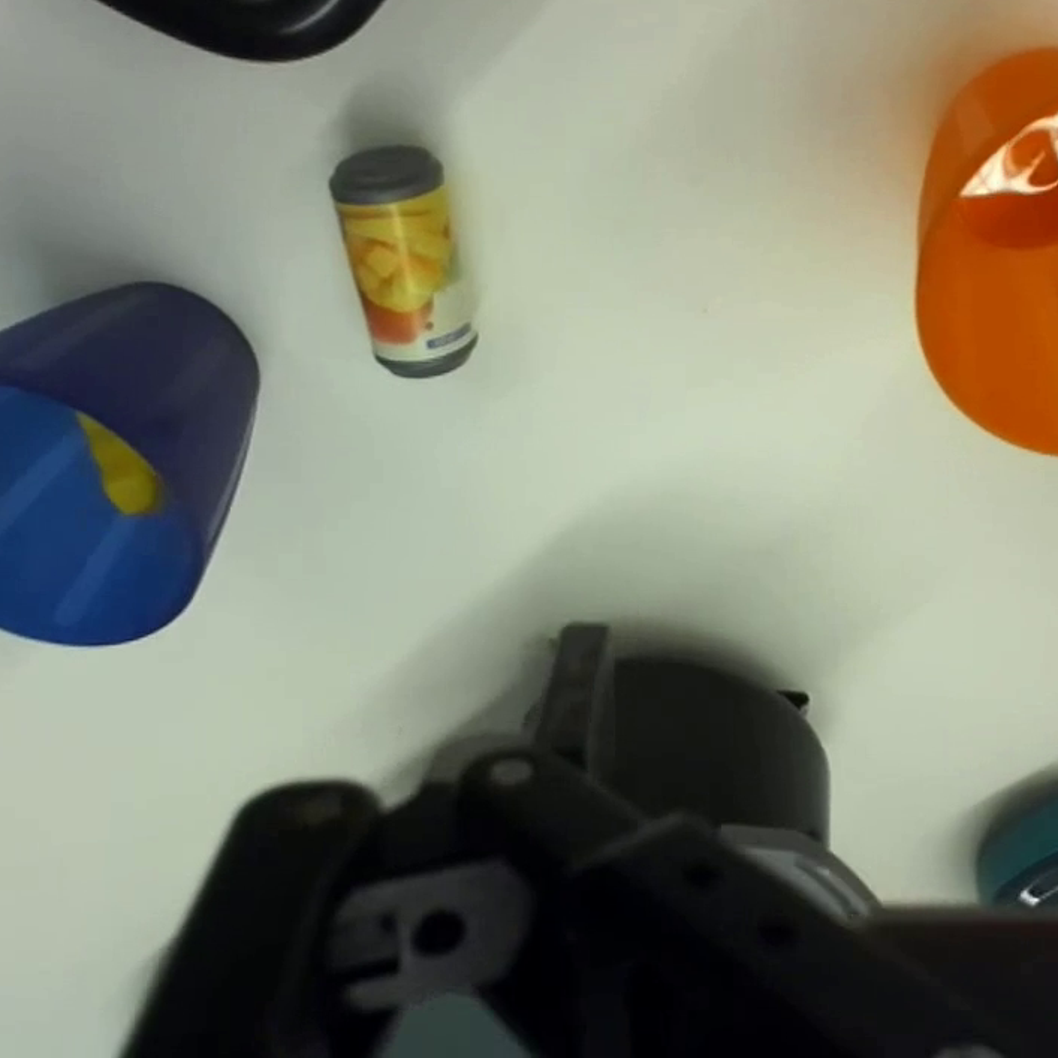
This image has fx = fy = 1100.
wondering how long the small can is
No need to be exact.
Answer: 0.06 m
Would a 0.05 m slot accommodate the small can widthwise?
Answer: Yep
